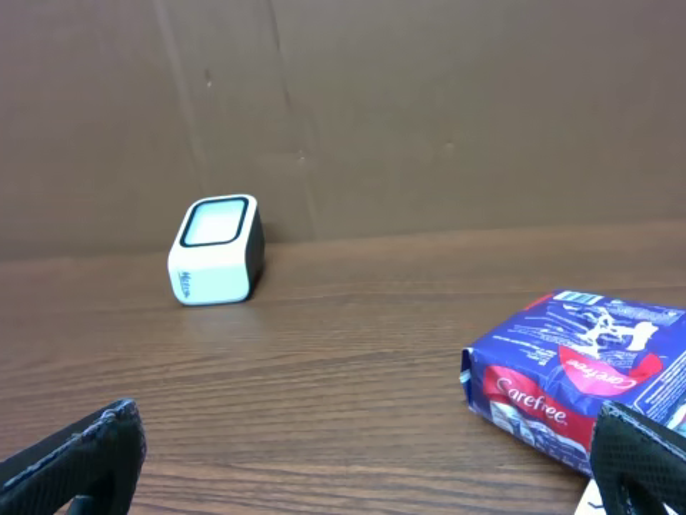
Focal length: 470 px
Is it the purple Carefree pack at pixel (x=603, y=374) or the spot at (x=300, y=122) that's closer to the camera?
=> The purple Carefree pack at pixel (x=603, y=374)
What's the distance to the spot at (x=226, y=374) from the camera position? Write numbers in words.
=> Forty-two centimetres
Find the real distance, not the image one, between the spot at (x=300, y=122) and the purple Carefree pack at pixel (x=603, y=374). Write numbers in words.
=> Forty-seven centimetres
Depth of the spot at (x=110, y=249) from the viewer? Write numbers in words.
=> Seventy-four centimetres
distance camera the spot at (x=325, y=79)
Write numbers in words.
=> Fifty-eight centimetres
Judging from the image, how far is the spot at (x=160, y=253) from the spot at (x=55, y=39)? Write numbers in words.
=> Thirty-one centimetres
